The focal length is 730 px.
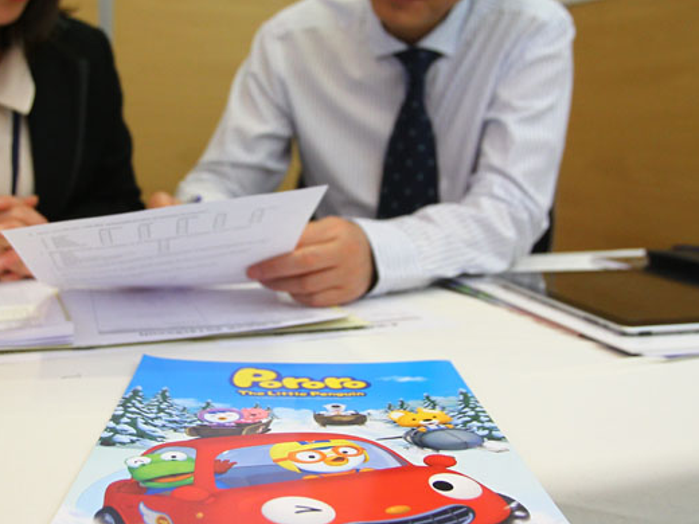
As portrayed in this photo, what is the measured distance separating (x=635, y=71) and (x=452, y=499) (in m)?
1.64

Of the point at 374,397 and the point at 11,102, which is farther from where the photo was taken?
the point at 11,102

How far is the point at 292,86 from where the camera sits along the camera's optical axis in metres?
1.26

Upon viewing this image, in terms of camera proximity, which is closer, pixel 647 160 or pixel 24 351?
pixel 24 351

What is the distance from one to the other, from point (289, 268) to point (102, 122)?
2.10 feet

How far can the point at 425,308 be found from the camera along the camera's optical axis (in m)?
0.80

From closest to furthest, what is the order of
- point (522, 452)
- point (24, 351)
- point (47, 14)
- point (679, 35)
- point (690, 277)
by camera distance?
1. point (522, 452)
2. point (24, 351)
3. point (690, 277)
4. point (47, 14)
5. point (679, 35)

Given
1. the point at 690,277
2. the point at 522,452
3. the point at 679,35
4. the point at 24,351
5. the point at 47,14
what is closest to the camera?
the point at 522,452

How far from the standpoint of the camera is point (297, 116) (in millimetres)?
1257

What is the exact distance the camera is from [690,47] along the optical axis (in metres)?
1.63

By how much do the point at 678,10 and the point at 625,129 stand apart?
0.30 meters

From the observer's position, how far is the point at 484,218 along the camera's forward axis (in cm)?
95

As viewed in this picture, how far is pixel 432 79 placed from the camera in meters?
1.22

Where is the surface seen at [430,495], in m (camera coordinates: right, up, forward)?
(0.04, -0.12, 0.38)

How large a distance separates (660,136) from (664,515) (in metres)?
1.45

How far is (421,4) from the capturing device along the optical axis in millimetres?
1124

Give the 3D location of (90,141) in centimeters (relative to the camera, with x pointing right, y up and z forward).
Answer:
(-43, 20, 117)

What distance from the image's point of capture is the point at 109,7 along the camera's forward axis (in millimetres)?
1820

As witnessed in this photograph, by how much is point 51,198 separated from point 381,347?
70 centimetres

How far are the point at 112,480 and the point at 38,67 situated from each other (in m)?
0.94

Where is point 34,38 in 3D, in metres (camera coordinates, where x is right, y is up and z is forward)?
(-0.51, 0.36, 1.12)

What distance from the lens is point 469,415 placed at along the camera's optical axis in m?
0.49

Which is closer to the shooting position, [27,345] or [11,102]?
[27,345]
